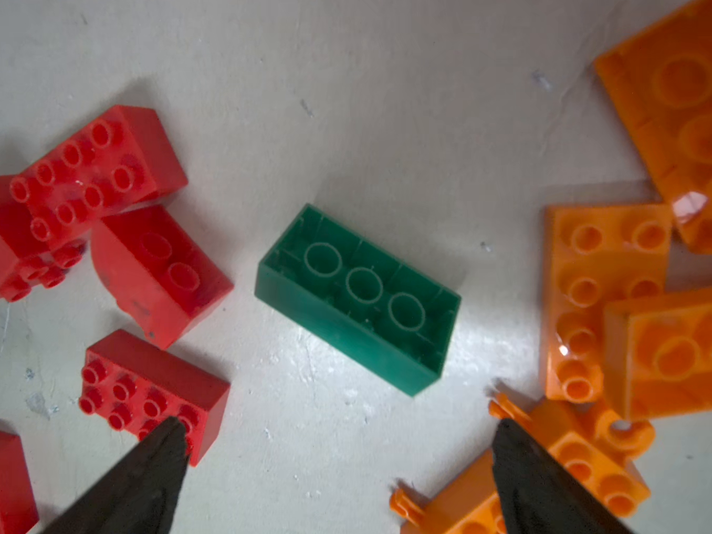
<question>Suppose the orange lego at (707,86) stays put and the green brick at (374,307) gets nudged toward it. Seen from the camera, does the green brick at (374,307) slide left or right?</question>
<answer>Right.</answer>
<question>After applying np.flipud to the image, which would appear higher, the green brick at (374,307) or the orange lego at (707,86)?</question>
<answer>The green brick.</answer>
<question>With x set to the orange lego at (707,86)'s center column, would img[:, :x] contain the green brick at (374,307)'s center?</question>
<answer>Yes.</answer>
